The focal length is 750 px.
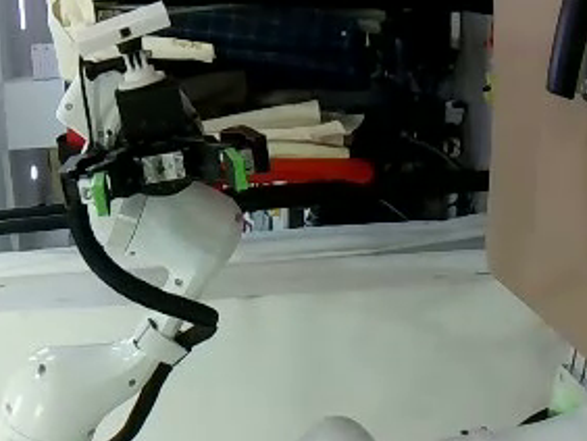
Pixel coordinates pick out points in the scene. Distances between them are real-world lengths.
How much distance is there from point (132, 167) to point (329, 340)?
144.4cm

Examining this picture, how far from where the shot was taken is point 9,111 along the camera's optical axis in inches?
229.14

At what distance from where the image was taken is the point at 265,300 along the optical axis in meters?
1.880

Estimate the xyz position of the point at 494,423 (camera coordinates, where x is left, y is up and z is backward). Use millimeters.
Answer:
(-619, -599, -2173)

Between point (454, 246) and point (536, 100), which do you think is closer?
point (536, 100)

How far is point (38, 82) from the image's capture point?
585.9 centimetres

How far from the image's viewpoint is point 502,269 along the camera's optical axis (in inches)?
36.41

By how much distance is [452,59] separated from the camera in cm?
325.3

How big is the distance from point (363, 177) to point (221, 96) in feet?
1.426

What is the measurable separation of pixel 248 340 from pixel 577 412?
1072 millimetres

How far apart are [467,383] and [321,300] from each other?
1.772 ft

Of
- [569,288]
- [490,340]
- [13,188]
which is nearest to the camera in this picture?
[569,288]

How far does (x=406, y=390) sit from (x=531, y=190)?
131.8 cm

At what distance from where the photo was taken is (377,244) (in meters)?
2.230

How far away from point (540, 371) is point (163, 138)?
6.100 ft

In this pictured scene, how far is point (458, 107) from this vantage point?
10.778 feet

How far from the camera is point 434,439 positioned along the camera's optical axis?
213.3 cm

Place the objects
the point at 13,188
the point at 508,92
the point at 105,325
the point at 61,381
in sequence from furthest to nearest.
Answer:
the point at 13,188 → the point at 105,325 → the point at 508,92 → the point at 61,381

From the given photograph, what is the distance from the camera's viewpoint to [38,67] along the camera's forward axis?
6042 mm

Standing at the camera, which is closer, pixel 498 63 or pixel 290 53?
pixel 498 63

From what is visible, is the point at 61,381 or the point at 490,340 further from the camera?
the point at 490,340

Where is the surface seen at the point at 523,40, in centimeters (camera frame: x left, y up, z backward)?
(-26.6, 20.5, -82.3)

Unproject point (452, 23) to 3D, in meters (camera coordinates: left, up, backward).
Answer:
(-0.713, 0.861, -3.205)
